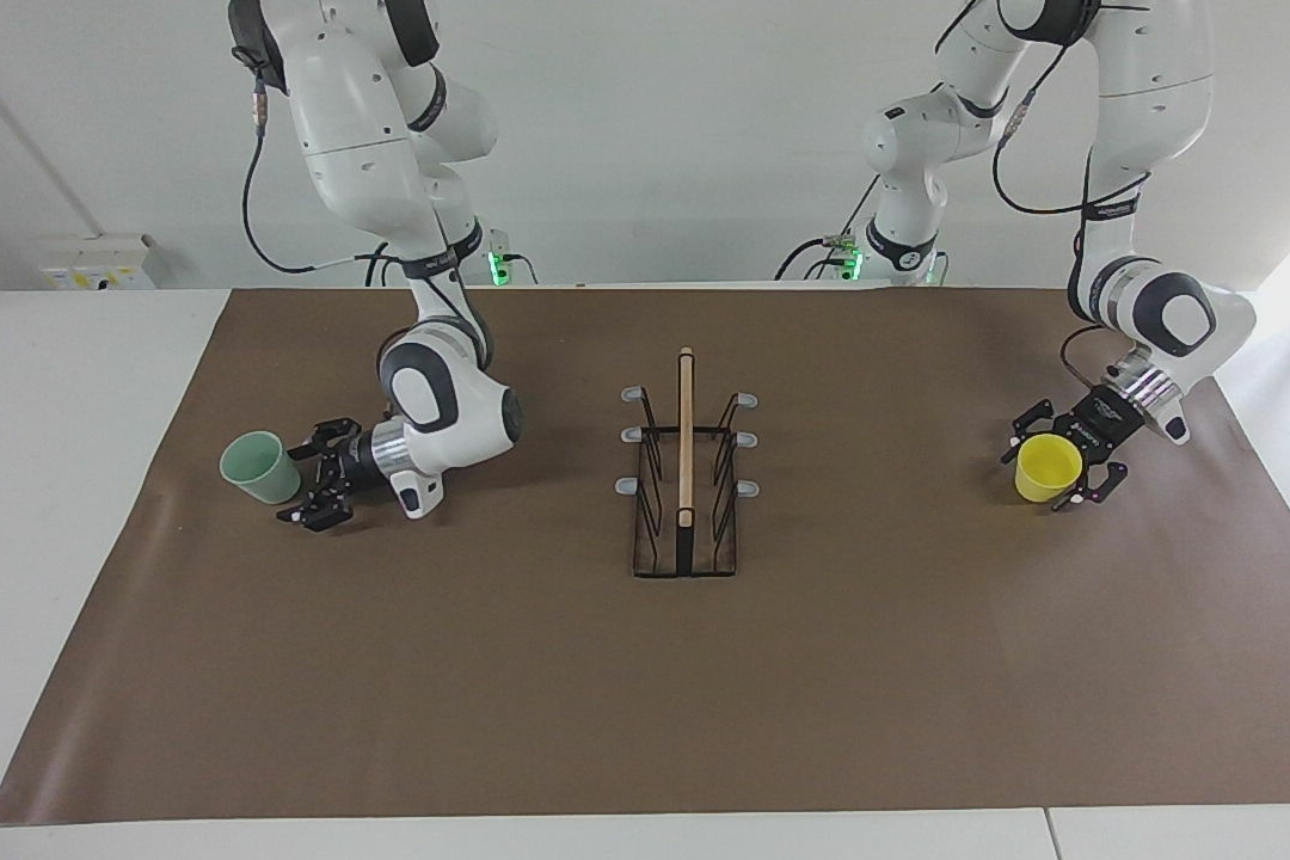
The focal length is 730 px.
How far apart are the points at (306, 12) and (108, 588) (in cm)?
72.8
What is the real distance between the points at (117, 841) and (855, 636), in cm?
82.9
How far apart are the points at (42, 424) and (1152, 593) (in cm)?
154.8
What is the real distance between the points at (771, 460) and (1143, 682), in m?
0.526
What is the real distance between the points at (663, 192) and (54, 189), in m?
1.432
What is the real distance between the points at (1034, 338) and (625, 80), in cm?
100.6
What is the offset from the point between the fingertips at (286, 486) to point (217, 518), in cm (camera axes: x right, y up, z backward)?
-8.8, -4.3, 0.5
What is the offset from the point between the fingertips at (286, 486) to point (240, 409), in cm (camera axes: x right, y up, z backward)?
-12.3, 10.7, -10.3
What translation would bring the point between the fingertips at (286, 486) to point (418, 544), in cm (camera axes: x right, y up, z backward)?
18.4, -7.4, 1.8
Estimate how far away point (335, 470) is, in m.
0.950
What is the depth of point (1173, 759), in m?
0.827
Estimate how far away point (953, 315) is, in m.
1.214
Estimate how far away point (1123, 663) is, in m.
0.887
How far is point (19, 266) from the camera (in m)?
1.885
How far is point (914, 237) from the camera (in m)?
1.274
